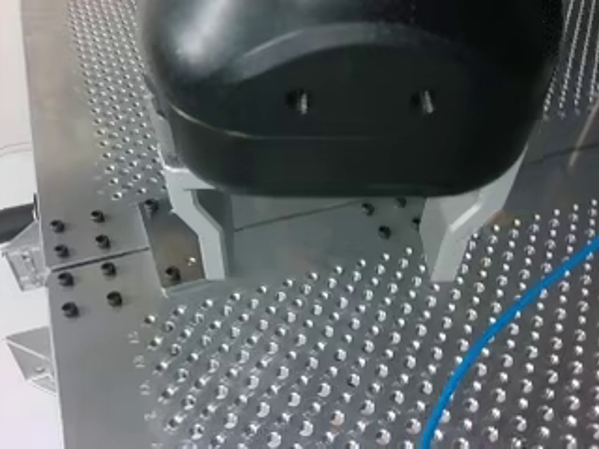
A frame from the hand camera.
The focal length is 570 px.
[INFO] nearest pick (pixel x=541, y=259, pixel x=534, y=182): pixel x=541, y=259
[INFO] pixel x=246, y=367 observed depth: 36.0 centimeters
[INFO] viewer distance to pixel x=416, y=386: 35.5 centimeters
[INFO] pixel x=274, y=332 camera distance: 38.2 centimeters
